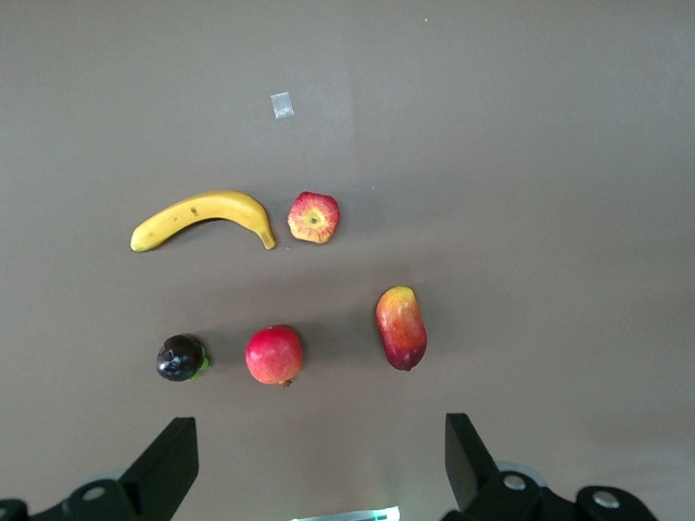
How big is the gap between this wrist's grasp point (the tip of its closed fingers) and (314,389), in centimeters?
49.4

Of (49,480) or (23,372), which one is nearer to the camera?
(23,372)

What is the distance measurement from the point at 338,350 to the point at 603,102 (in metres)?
0.509

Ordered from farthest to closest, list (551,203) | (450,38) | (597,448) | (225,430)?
(597,448), (225,430), (551,203), (450,38)

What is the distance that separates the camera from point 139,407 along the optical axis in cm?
63.0

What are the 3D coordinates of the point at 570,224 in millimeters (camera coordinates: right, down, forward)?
(319, -60, 607)

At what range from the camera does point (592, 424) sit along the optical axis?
2.238 ft

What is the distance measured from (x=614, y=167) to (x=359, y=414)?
52.0 cm

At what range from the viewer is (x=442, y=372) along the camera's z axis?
0.646 metres

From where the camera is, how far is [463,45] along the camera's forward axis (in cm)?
54.7

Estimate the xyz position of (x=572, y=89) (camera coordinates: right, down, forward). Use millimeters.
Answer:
(302, -239, 567)

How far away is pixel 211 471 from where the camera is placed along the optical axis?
0.661 m

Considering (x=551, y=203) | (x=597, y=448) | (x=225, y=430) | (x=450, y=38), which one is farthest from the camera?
(x=597, y=448)

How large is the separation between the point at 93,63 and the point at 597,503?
2.136ft

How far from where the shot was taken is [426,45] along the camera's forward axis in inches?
21.42

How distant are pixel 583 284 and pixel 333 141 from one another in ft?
1.395

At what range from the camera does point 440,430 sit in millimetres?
668

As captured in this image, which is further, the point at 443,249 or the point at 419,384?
the point at 419,384

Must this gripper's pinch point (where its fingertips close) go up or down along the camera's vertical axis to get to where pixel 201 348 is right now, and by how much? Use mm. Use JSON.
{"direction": "down", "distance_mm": 57}

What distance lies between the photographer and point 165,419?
63.7 centimetres

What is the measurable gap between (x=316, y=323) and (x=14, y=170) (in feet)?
1.473

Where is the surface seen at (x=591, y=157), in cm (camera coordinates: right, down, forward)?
(33.9, -15.1, 58.8)

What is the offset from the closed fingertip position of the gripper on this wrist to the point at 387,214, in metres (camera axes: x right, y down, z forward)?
(0.061, -0.133, 0.424)

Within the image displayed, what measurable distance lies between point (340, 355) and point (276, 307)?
120mm

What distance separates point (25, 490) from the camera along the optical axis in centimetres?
64.8

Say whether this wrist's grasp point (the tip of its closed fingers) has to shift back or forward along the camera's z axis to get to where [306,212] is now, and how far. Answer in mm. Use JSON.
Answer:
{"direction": "forward", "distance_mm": 359}

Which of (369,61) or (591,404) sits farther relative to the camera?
(591,404)
